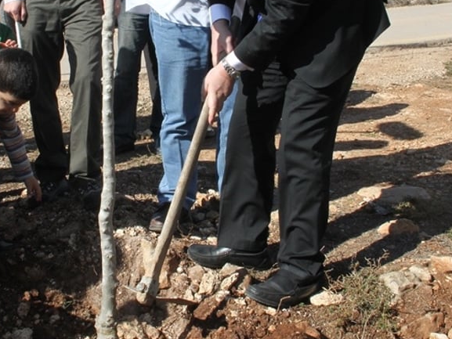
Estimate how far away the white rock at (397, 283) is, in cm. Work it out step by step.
Opposite edges: (384, 273), (401, 296)
Actual size ≈ 12.7 cm
Size in the image = √((401 - 384)² + (296 - 273)²) = 29 px
Focal length ≈ 770 px
Depth = focal length × actual size / size in the image = 770 × 12.7 / 29 = 337.2 cm
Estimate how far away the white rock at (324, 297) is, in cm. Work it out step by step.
Opposite edges: (309, 298), (343, 298)
Actual size ≈ 15.0 cm
Size in the image = 343 - 309 = 34 px
Depth = focal length × actual size / size in the image = 770 × 15.0 / 34 = 339.7 cm
